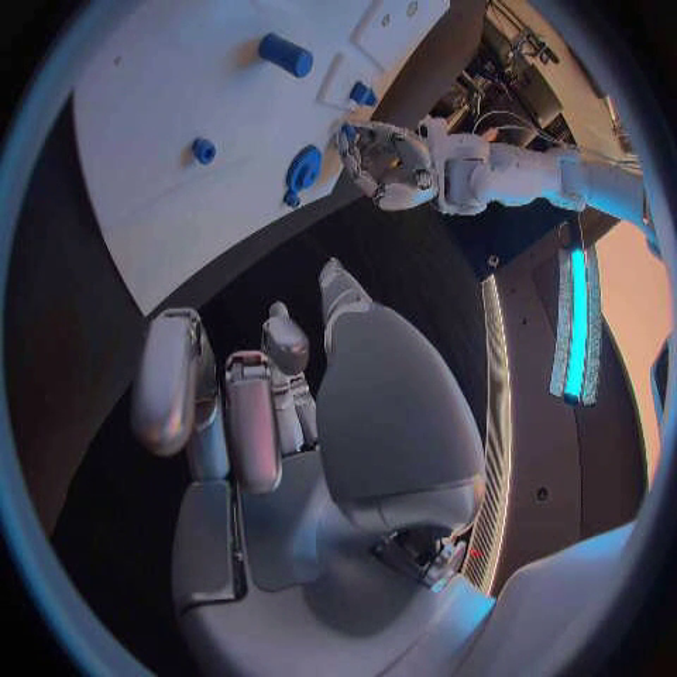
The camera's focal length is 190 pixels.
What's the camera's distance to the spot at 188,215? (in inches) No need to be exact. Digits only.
5

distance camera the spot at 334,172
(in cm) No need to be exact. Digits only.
32

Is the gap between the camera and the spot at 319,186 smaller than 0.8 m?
Yep.

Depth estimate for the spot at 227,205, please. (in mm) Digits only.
164

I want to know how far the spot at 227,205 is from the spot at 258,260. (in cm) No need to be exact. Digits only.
17

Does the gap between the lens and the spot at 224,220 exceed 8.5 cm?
Yep.

